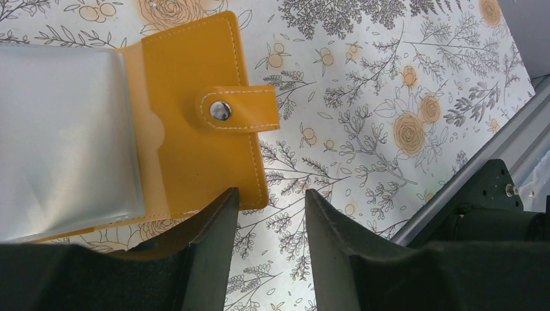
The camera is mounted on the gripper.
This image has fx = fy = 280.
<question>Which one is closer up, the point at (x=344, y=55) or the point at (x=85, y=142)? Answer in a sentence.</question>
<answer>Pretty sure it's the point at (x=85, y=142).</answer>
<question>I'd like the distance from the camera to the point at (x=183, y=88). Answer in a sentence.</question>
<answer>I'd say 145 mm.</answer>
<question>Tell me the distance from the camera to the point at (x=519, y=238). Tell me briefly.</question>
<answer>Somewhere near 204 mm.</answer>
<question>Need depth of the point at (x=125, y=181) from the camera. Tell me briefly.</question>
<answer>Maybe 150 mm.</answer>
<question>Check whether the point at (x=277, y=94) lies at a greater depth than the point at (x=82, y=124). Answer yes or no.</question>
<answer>Yes.</answer>
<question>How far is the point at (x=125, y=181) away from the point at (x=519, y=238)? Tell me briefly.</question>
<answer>Roughly 272 mm in a straight line.</answer>
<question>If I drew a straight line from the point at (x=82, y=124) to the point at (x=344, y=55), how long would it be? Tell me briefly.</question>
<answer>~196 mm</answer>
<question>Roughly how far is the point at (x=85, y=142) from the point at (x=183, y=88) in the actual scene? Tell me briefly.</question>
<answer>Around 56 mm.</answer>
